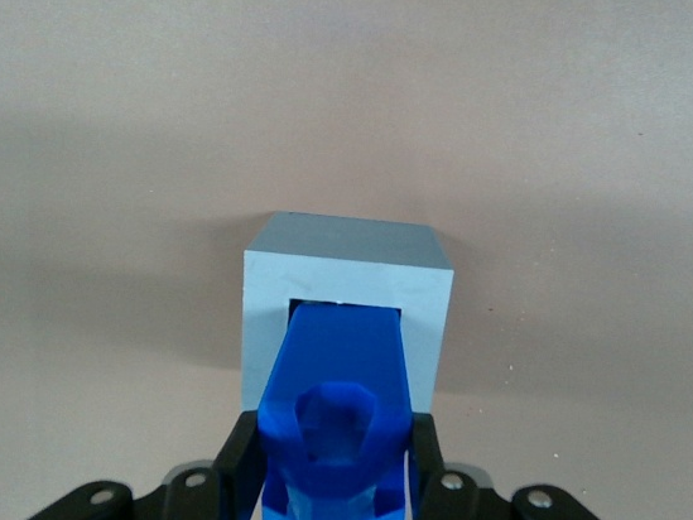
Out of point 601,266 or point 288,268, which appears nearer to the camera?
point 288,268

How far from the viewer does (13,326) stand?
1.011ft

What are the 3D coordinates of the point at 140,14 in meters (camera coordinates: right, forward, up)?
(-0.104, 0.252, 0.125)

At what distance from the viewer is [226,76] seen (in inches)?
10.21

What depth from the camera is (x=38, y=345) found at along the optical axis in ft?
1.023

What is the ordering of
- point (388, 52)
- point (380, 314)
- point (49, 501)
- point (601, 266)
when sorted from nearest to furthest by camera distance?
point (380, 314) → point (388, 52) → point (601, 266) → point (49, 501)

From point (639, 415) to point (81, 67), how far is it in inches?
15.74

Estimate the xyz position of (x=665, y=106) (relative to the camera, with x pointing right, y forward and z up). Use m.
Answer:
(0.175, 0.255, 0.084)

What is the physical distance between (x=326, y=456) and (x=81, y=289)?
22.6cm

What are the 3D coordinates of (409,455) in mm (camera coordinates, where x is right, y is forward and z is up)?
(18, 140, -57)

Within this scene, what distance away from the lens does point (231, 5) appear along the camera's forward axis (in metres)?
0.248

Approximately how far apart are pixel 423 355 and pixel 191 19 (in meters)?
0.204

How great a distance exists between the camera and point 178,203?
282 mm

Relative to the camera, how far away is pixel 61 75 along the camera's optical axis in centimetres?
26.2

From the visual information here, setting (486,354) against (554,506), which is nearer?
(554,506)

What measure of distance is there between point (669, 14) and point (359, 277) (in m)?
0.214

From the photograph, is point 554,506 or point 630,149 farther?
point 630,149

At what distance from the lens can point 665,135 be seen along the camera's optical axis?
0.853 ft

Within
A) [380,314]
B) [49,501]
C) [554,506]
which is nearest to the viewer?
[554,506]

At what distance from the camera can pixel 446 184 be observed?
0.273 meters

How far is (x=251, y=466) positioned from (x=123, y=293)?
0.205 metres

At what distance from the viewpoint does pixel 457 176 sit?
0.271 metres

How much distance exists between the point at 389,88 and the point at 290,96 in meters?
0.053
